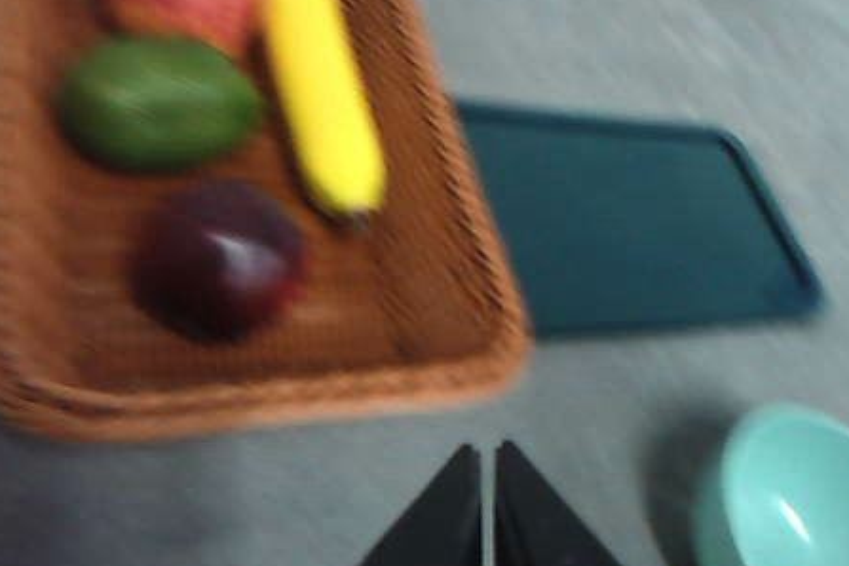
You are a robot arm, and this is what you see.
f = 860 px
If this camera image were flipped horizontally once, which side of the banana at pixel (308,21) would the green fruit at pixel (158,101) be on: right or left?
right

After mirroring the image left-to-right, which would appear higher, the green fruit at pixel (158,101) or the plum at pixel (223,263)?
the green fruit

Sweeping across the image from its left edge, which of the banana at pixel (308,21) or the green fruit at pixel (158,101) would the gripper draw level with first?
the green fruit

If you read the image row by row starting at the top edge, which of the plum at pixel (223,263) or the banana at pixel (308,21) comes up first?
the banana

